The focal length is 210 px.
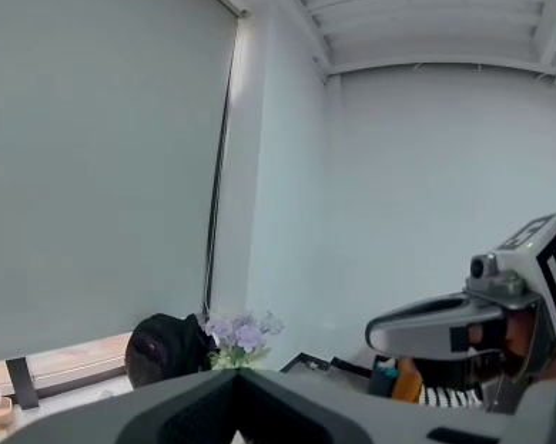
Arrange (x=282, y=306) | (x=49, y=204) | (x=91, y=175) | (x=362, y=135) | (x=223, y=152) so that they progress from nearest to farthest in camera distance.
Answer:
(x=49, y=204)
(x=91, y=175)
(x=223, y=152)
(x=282, y=306)
(x=362, y=135)

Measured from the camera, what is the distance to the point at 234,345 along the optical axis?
1.381ft

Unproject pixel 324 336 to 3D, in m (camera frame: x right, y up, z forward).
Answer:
(0.427, -0.953, 1.672)

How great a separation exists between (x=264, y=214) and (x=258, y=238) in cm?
12.6

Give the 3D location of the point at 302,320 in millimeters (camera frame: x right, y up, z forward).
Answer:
(227, -798, 1647)

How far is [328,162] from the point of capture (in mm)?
1919

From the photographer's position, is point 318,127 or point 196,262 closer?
point 196,262

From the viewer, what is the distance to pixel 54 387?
374 millimetres

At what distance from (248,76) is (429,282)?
5.932 ft

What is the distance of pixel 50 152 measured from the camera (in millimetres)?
442

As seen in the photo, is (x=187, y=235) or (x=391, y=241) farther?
(x=391, y=241)

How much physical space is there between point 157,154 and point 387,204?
1.625 m

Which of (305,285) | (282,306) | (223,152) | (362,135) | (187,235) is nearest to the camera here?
(187,235)

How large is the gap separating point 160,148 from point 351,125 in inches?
65.07

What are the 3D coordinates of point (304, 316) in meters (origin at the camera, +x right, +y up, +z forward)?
(0.236, -0.761, 1.654)

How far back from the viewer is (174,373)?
1.768 feet

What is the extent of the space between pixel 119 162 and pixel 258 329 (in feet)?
2.446

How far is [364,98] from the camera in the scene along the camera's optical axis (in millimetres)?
1878

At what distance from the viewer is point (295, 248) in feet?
4.588

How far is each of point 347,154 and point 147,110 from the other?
62.37 inches

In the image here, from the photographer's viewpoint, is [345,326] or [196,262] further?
[345,326]

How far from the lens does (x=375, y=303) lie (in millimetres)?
1616

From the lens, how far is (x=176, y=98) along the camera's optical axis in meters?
0.863
